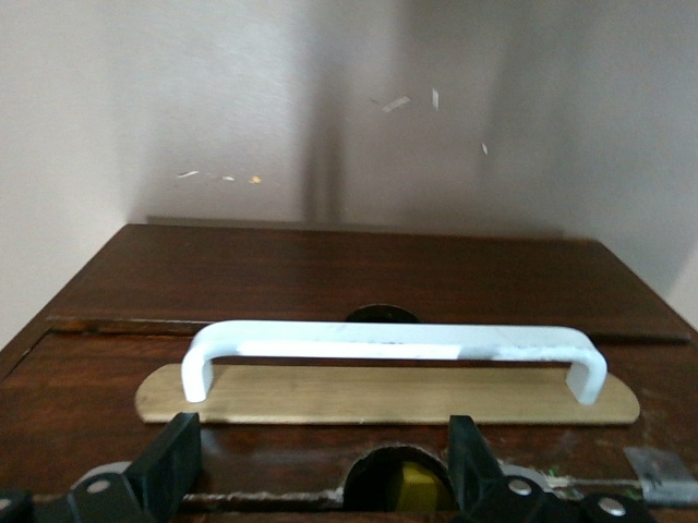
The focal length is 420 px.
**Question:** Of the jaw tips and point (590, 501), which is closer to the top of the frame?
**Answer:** the jaw tips

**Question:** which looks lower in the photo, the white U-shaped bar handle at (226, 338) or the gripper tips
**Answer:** the gripper tips

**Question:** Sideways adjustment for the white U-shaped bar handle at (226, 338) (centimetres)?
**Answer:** left by 3.5 centimetres

